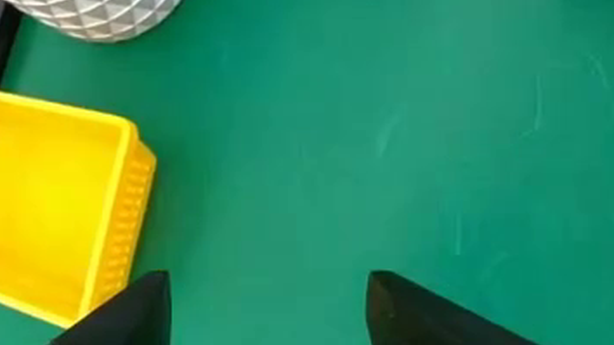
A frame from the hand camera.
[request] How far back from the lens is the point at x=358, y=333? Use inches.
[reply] About 12.1 inches
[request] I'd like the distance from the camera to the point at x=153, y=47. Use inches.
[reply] About 14.0 inches
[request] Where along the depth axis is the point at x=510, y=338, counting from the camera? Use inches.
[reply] About 3.0 inches
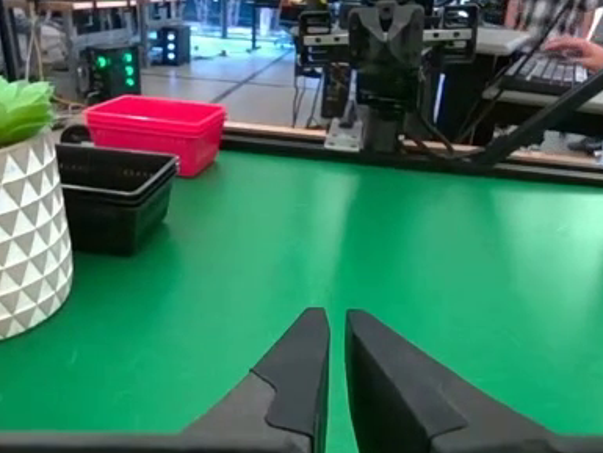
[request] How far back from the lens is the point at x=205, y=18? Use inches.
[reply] About 184.8 inches
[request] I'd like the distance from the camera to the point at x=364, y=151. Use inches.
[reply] About 28.5 inches
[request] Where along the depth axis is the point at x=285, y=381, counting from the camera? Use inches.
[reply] About 2.8 inches
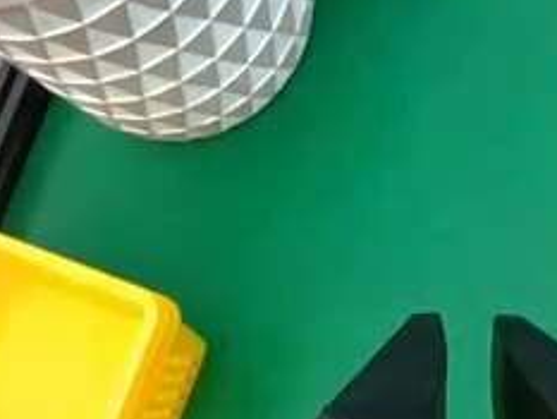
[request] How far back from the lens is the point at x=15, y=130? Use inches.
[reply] About 15.7 inches
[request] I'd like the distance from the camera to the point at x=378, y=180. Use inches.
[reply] About 13.1 inches
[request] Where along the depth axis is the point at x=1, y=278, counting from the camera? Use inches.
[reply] About 14.7 inches
